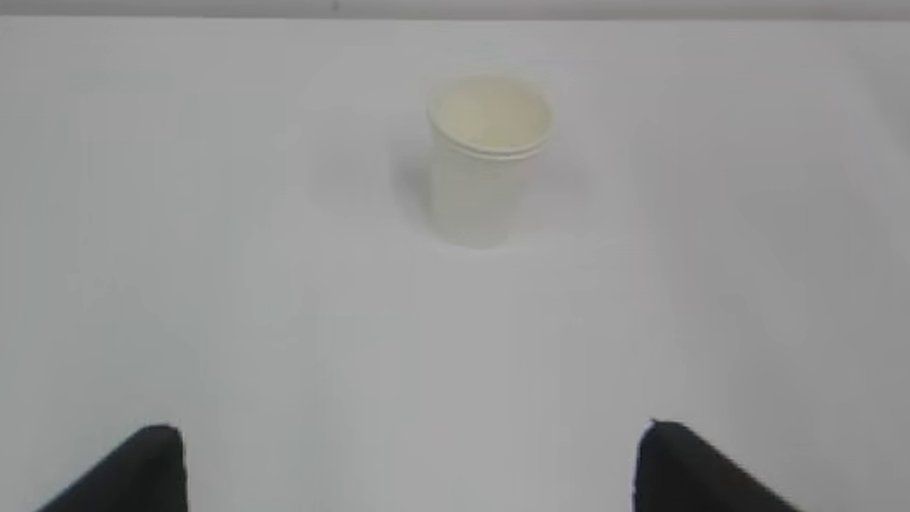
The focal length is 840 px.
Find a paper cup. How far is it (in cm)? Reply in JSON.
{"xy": [489, 120], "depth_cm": 48.5}
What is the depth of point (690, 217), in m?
0.542
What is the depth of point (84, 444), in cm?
40.4
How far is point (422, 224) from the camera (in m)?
0.524
